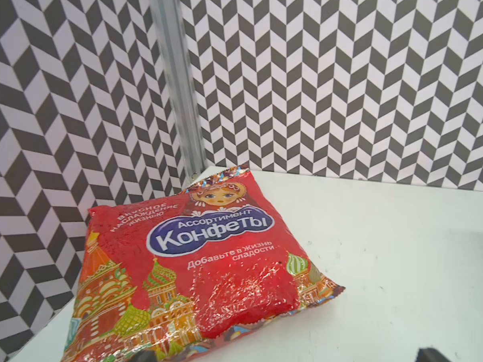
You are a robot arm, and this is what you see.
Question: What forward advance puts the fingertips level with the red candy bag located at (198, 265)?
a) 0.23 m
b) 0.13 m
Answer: b)

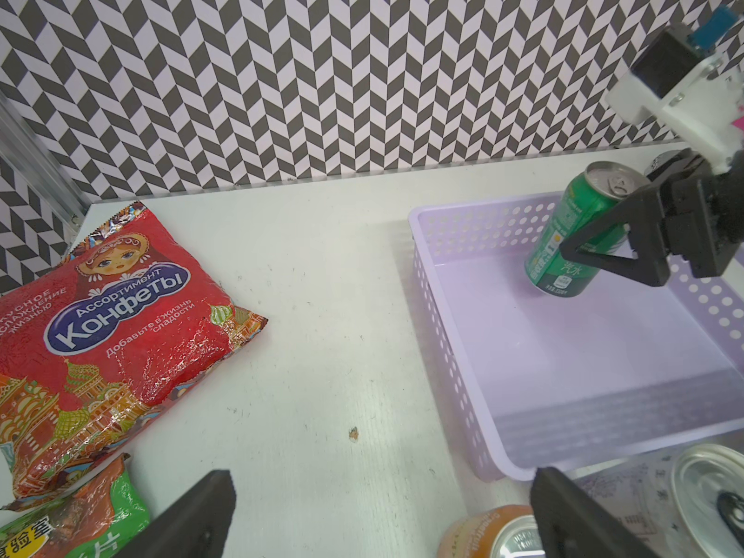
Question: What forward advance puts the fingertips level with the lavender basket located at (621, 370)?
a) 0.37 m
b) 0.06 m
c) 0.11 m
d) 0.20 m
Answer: d)

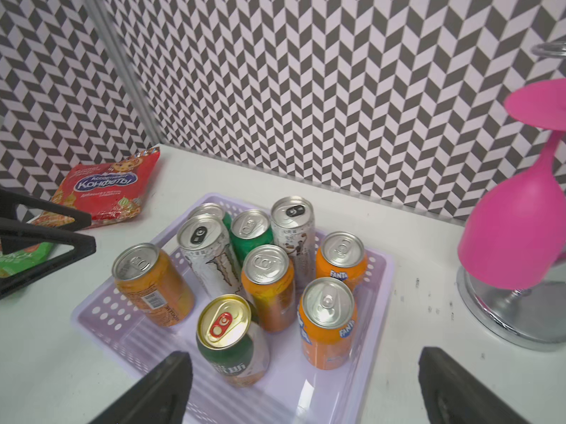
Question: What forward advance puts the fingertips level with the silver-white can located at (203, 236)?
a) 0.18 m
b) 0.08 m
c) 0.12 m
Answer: a)

